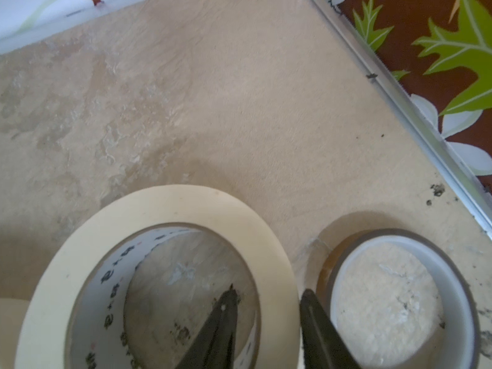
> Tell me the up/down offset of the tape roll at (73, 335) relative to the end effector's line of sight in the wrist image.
I'd say 0.4 centimetres down.
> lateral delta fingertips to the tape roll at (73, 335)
It comes to 8.2 centimetres to the left.
